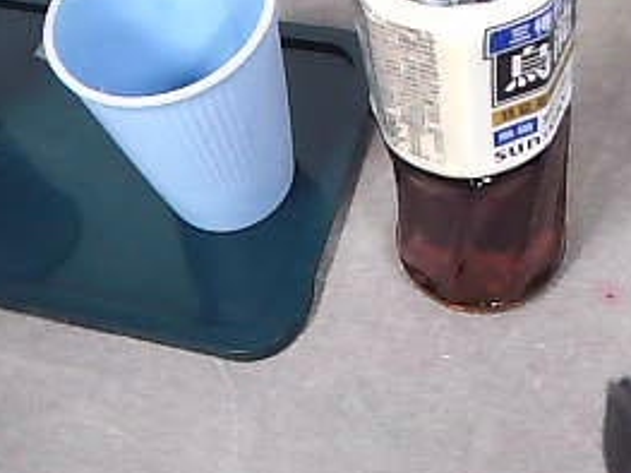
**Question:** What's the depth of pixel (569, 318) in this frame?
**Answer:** 0.412 meters

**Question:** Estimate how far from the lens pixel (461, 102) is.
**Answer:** 0.299 meters

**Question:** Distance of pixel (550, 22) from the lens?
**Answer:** 0.284 meters

